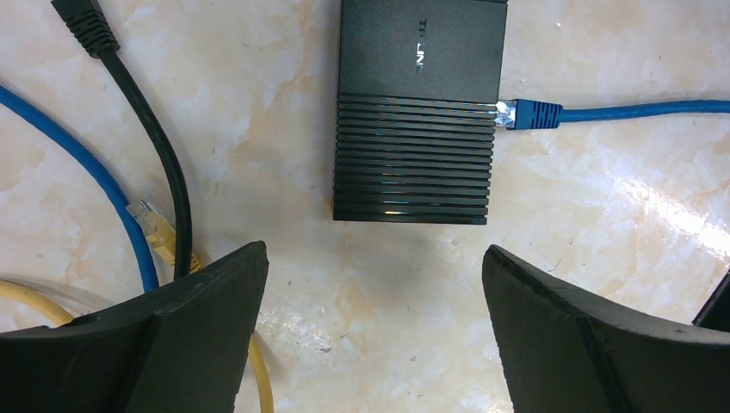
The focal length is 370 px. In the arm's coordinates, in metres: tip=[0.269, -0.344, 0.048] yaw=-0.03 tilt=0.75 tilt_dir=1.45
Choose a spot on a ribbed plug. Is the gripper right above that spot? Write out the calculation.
Ribbed plug: at (89, 30)
Going straight down, the gripper lands at: (366, 237)
Error right in the image ≈ -0.110 m
Error up in the image ≈ 0.089 m
Image right, in the arm's axes = (cos(yaw), sin(yaw)) = (cos(-0.03), sin(-0.03)) = (1.000, -0.030)
Image up, in the arm's axes = (-sin(yaw), cos(yaw)) = (0.030, 1.000)
Move = error right × image right + error up × image up = -0.110 × (1.000, -0.030) + 0.089 × (0.030, 1.000) = (-0.107, 0.092) m
Goal = tip + move = (0.269, -0.344) + (-0.107, 0.092) = (0.162, -0.252) m
Length of the move = √((-0.107)² + 0.092²) = 0.141 m
Lined up (within 0.02 m)? 0.141 ≥ 0.02, so no
